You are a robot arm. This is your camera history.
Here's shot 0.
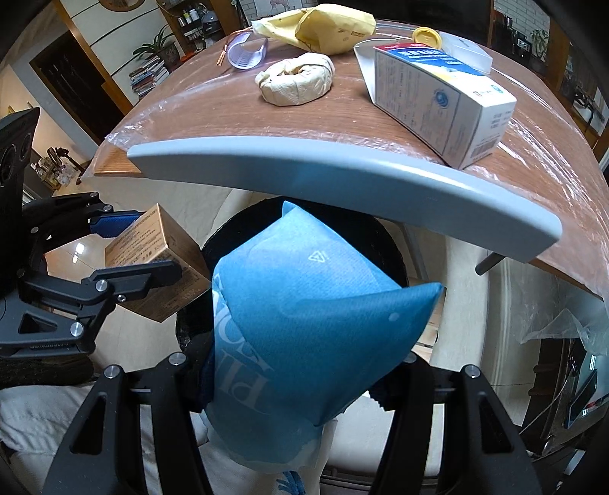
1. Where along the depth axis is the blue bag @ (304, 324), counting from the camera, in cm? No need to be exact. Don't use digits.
seven centimetres
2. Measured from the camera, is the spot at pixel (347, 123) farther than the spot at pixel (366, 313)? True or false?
true
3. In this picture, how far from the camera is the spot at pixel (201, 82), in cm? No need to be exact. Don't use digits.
twenty-one centimetres
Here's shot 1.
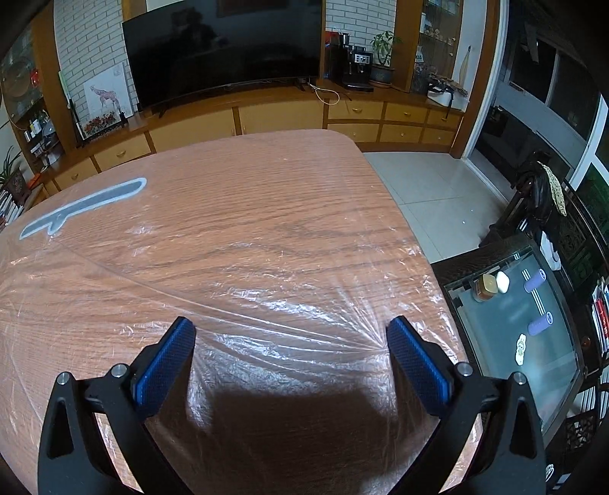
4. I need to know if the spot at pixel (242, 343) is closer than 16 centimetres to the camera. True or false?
true
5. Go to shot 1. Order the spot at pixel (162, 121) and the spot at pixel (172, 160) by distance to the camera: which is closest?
the spot at pixel (172, 160)
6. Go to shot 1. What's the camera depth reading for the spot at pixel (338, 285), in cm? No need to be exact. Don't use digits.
thirteen centimetres
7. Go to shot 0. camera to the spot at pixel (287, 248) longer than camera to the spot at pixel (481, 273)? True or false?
false
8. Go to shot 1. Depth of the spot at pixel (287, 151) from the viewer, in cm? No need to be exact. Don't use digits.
twenty-one centimetres
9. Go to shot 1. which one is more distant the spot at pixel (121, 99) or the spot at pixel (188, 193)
the spot at pixel (121, 99)
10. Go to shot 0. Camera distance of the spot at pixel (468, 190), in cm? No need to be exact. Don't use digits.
seven centimetres
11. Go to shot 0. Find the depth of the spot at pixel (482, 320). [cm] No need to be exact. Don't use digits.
seventy centimetres
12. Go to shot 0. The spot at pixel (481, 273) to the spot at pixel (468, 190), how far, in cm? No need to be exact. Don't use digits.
one hundred one centimetres
